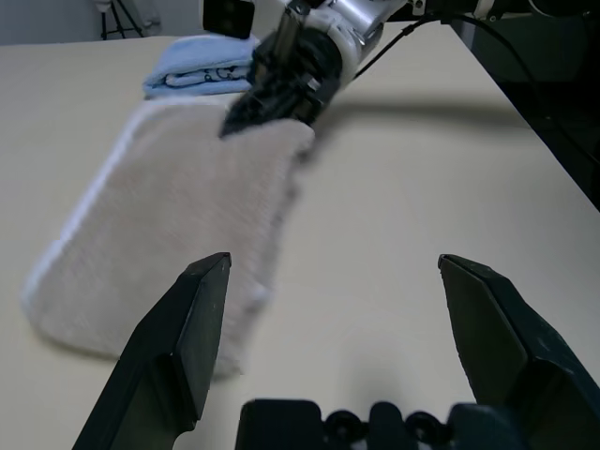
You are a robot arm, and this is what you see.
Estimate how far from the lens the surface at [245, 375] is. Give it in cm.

18.8 centimetres.

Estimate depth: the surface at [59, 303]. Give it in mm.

236 millimetres.

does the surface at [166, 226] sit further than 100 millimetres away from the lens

Yep.

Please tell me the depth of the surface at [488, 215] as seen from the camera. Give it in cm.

26.9 centimetres.

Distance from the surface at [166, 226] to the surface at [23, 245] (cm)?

11.7 centimetres.

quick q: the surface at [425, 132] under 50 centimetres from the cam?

Yep.

